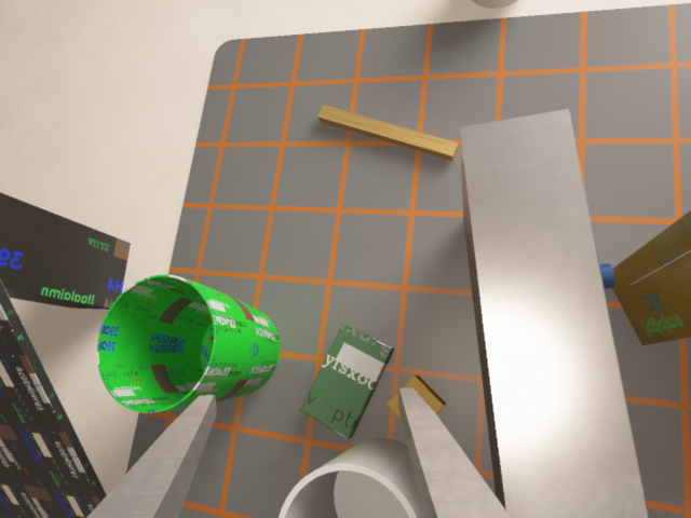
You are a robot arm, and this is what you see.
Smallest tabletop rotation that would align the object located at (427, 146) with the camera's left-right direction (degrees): 25 degrees
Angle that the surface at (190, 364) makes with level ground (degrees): 85 degrees
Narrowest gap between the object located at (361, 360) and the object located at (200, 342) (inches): 1.3in
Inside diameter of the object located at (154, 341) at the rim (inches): 2.8in
